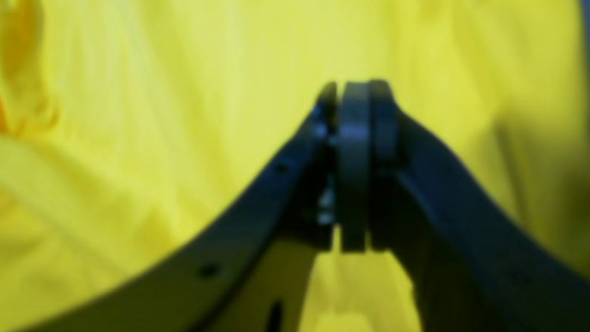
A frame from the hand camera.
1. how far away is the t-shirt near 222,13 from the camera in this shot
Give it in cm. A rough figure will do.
Roughly 22 cm from the viewpoint.
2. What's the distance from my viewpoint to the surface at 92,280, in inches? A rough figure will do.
Depth: 9 in.
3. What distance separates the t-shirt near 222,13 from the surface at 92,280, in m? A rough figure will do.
Roughly 0.16 m in a straight line.
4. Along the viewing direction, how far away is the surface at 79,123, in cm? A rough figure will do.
Around 27 cm.
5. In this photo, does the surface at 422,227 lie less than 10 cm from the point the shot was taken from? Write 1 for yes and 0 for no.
1
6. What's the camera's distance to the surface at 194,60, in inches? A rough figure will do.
It's about 9 in away.
